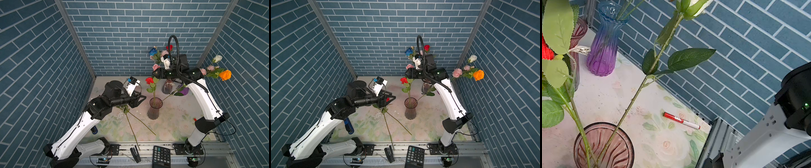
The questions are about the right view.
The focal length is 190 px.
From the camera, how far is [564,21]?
16.9 centimetres

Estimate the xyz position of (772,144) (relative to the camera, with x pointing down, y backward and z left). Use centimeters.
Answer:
(10.5, -38.7, -16.7)

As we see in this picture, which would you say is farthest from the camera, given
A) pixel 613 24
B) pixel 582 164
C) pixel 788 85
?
pixel 613 24

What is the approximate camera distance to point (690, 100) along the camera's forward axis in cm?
86.6

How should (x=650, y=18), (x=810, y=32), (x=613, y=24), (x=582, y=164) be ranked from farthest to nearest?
(x=650, y=18)
(x=810, y=32)
(x=613, y=24)
(x=582, y=164)

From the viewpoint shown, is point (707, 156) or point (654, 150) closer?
point (654, 150)

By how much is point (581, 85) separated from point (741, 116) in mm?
619

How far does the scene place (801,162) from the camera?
77.6 cm

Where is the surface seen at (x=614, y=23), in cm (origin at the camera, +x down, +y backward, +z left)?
(-16.7, -54.2, 18.8)

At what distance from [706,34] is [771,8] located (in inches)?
7.46

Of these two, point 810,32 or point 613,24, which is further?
point 810,32

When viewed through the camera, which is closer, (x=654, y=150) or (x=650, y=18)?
(x=654, y=150)

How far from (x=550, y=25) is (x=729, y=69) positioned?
654 millimetres

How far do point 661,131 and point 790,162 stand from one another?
0.511m

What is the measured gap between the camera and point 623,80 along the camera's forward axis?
0.703 metres

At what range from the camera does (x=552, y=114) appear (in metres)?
0.199

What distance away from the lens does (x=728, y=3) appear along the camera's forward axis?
0.655 metres

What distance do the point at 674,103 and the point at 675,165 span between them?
0.244 m

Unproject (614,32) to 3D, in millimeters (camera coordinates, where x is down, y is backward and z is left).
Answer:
(-149, -567, 198)

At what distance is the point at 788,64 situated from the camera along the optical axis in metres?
0.675

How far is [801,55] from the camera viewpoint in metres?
0.654

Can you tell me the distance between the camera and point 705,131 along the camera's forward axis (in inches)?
29.55

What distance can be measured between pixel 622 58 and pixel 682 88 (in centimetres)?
29.0
